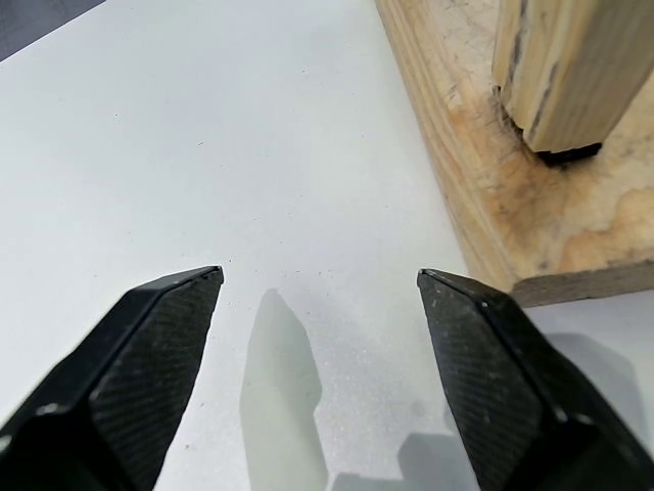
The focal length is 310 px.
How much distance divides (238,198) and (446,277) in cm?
9.9

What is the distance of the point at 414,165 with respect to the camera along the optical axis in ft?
0.437

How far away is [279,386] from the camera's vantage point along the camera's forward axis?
0.101m

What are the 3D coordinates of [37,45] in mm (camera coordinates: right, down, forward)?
(-265, -198, 276)

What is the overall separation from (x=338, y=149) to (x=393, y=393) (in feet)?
0.349

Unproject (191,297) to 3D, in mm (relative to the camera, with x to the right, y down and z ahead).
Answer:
(-35, 9, 80)

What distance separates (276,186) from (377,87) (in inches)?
3.01

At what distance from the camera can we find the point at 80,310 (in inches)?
4.99

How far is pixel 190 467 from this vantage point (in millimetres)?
94

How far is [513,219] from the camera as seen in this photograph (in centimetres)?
8.4

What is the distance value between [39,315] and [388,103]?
18.3cm

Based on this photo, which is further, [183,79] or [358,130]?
[183,79]

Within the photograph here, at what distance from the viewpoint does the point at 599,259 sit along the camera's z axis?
76 mm

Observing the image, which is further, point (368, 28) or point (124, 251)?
point (368, 28)

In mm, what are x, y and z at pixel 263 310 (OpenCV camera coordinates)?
(-23, 18, 114)

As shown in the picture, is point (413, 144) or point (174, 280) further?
point (413, 144)

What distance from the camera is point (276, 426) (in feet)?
0.314

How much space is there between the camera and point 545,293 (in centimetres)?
8.8

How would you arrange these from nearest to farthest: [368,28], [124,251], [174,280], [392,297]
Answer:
1. [174,280]
2. [392,297]
3. [124,251]
4. [368,28]

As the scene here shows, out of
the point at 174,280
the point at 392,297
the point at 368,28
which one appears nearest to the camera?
the point at 174,280

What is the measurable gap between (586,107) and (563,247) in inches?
1.31

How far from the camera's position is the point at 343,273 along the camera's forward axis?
4.55 inches

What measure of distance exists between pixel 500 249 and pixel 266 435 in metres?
0.087
